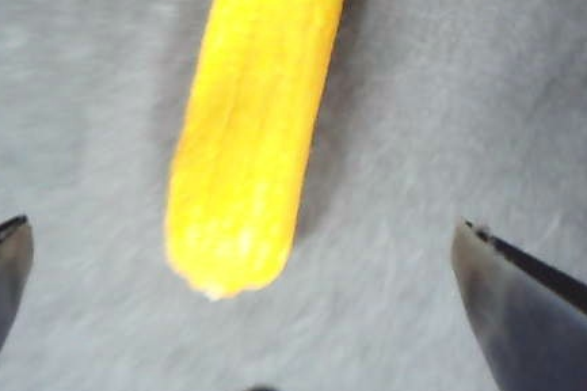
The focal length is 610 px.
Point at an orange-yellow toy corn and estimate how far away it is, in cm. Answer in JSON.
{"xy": [239, 164], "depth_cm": 17.5}
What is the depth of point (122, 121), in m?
0.215
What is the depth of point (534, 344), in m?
0.104
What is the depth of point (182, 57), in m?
0.213
